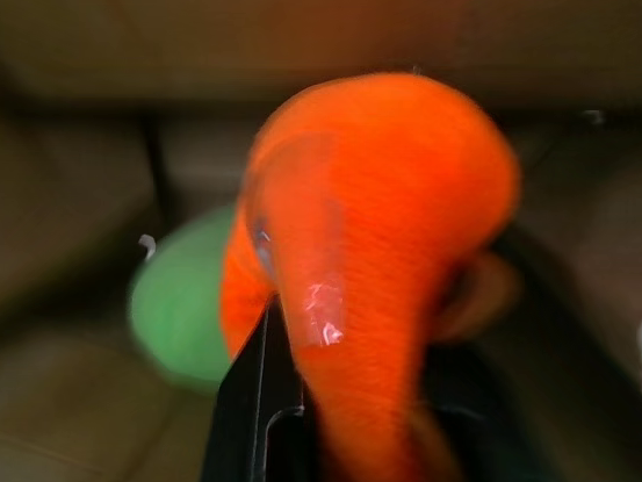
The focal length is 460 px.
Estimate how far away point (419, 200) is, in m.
0.06
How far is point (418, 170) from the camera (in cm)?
6.5
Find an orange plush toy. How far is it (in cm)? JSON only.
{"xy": [383, 179], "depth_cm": 6.3}
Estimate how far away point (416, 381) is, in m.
0.06
